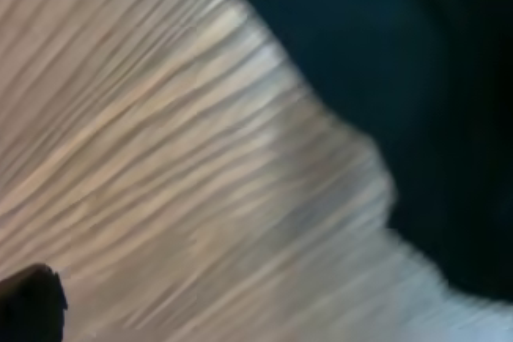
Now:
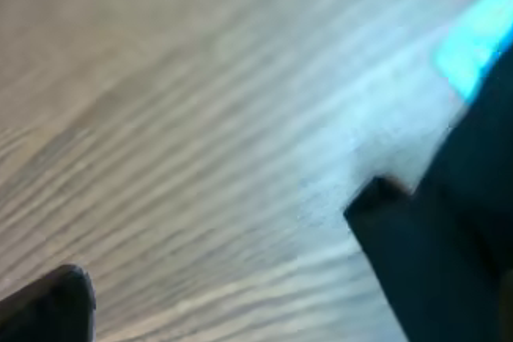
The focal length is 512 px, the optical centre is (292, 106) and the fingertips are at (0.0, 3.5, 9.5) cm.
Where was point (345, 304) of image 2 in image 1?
[239, 101]
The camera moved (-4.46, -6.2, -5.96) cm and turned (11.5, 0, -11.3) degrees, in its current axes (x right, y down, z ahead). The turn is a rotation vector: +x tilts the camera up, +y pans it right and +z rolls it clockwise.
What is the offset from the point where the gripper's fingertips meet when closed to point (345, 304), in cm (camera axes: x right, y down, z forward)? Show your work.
In image 1: (239, 101)
Lens distortion: small
Without the rotation = (239, 101) rotated by (-11.5, 0, 11.3) degrees = (230, 194)
Disparity in x = 230 − 345 = -115 px
Pixels from centre = 230 − 292 = -62 px
Depth = (focal length × move right − pixels from centre × move ahead) / disparity = (512 × (-4.46) − (-62) × (-5.96)) / (-115) = (-2283.52 − 369.52) / (-115) = -2653.04 / (-115) = 23.1 cm
Right of the camera = (x − centre x) × depth / focal length = (345 − 292) × 23.1 / 512 = 2.4 cm
Down from the camera = (y − centre y) × depth / focal length = (304 − 106) × 23.1 / 512 = 8.9 cm
From the fingertips = (right, down, depth) − fingertips = (2.4, 8.9, 23.1) − (0.0, 3.5, 9.5) = (2.4, 5.4, 13.6) cm
If I closed now, would that point be between the fingertips? no
